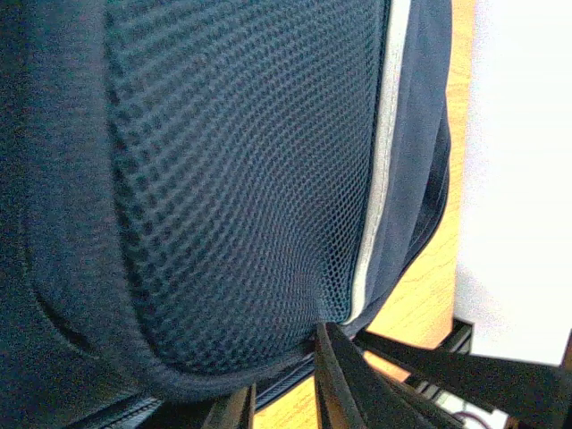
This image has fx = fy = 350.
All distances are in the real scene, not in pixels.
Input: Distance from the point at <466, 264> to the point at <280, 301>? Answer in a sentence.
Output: That's roughly 53.1 cm.
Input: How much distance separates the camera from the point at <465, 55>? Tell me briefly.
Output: 42.8 cm, roughly.
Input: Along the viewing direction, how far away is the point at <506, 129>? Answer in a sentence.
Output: The point at <506, 129> sits about 46.4 cm away.
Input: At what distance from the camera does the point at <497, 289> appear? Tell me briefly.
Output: Maybe 51.1 cm.
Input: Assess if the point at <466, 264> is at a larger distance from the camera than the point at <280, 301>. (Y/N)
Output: Y
